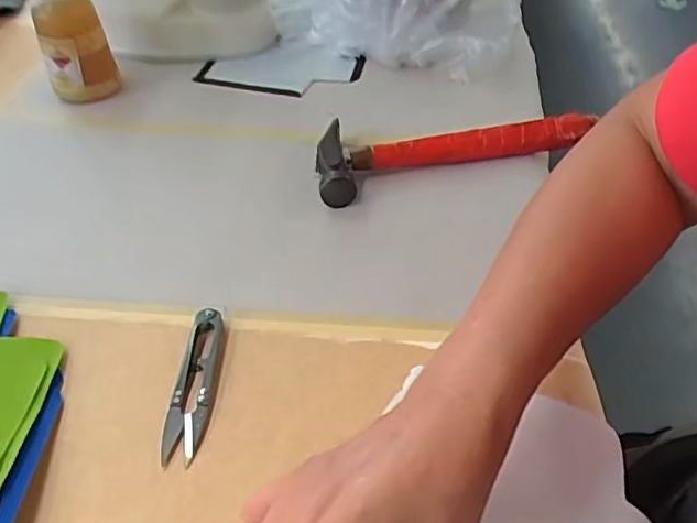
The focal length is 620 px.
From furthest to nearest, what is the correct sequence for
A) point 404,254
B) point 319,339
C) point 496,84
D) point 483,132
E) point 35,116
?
1. point 496,84
2. point 35,116
3. point 483,132
4. point 404,254
5. point 319,339

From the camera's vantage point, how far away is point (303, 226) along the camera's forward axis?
1.549 ft

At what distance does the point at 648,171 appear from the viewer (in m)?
0.328

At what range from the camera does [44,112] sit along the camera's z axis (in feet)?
1.915

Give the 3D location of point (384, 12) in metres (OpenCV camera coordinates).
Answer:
(0.036, -0.244, 0.606)

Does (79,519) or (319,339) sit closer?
(79,519)

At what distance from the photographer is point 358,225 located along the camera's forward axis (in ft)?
1.554

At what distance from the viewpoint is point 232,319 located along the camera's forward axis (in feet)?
1.336

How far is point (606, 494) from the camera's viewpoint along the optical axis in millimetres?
316

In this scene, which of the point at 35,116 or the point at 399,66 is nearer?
the point at 35,116

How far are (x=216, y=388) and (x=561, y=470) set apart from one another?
0.650 ft

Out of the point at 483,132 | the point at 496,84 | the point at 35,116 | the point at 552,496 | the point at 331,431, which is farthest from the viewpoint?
the point at 496,84

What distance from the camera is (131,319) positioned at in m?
0.411

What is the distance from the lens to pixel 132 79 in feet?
2.189

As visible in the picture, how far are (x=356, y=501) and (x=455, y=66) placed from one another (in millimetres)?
489

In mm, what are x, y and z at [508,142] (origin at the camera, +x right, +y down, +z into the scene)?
(133, -99, 517)

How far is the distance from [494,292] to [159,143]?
1.228ft

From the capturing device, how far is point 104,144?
1.765ft

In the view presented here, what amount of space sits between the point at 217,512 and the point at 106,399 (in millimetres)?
103

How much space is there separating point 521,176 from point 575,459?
250mm

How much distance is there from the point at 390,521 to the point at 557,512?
0.409 ft

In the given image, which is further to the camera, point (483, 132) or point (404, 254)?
point (483, 132)

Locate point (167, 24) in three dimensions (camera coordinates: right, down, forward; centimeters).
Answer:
(-19.7, -25.9, 67.7)
